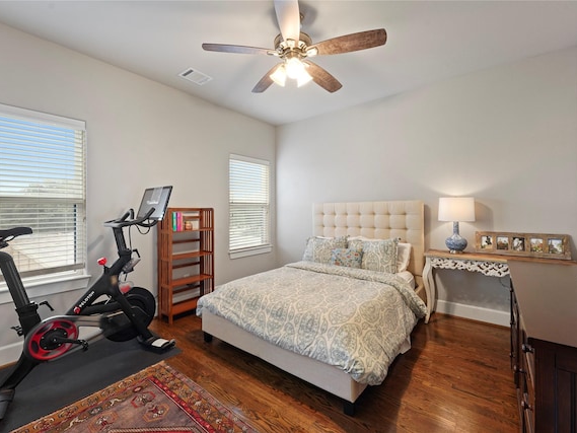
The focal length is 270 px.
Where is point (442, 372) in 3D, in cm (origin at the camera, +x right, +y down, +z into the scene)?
(123, 125, 221)

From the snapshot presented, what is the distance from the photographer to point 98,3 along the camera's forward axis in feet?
6.59

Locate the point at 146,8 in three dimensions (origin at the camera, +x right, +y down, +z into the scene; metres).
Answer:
(-1.10, -1.60, 2.06)

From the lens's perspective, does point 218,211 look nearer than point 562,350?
No

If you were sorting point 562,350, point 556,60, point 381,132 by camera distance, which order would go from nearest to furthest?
point 562,350
point 556,60
point 381,132

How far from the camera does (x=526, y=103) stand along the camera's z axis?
2898mm

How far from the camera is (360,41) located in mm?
1945

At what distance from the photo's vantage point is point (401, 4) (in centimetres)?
206

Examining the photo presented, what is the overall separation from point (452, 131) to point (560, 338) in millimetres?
2981

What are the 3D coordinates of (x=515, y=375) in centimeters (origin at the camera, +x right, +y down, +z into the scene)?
(159, 112, 194)

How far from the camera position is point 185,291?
11.7 feet

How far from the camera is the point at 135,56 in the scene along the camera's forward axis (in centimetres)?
271

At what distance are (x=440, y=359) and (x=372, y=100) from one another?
127 inches

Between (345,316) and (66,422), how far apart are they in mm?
1890

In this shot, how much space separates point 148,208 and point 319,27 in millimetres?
2271

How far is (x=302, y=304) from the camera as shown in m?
2.11

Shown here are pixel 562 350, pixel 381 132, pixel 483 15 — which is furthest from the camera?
pixel 381 132

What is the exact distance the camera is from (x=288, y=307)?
2.12 meters

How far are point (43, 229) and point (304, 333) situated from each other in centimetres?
260

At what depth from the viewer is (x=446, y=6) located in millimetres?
2092

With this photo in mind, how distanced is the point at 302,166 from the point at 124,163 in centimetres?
267

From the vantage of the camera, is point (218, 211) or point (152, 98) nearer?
point (152, 98)
